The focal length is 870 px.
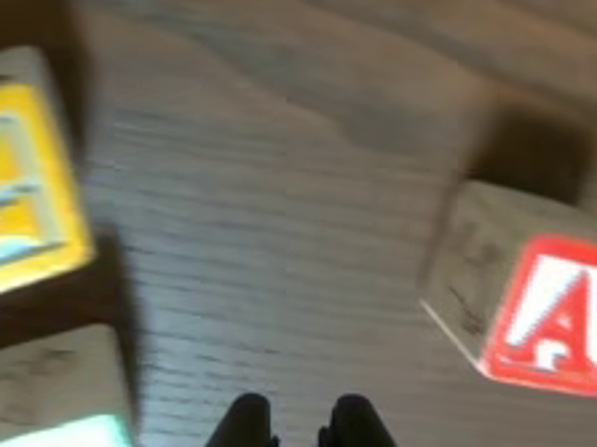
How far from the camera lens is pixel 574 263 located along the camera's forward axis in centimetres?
15.8

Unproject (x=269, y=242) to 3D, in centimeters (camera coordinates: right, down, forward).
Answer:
(-0.6, 0.3, 17.4)

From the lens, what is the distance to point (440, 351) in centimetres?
19.5

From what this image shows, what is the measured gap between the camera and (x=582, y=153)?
0.186 m

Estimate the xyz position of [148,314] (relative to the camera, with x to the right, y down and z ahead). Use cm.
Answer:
(-2.9, 1.8, 17.3)

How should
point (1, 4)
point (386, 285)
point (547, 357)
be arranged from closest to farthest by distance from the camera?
point (1, 4) → point (547, 357) → point (386, 285)

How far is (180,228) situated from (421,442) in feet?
0.256

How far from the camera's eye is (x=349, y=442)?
0.083 m

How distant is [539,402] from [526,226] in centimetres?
6.6

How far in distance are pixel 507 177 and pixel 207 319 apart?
6.9 cm

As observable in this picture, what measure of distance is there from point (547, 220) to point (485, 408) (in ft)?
0.191

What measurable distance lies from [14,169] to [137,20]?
0.132 ft

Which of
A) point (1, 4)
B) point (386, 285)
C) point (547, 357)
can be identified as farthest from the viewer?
point (386, 285)

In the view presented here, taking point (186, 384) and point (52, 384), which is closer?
point (52, 384)

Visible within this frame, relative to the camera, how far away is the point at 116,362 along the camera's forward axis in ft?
0.533

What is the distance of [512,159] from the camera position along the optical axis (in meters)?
0.182

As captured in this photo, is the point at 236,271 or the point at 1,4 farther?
the point at 236,271

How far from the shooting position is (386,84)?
0.552ft

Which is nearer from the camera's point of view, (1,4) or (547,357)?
(1,4)

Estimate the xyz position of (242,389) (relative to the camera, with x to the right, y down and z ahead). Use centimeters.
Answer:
(-1.2, 3.4, 18.5)

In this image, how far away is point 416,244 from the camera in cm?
18.3

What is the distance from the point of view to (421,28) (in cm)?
16.6
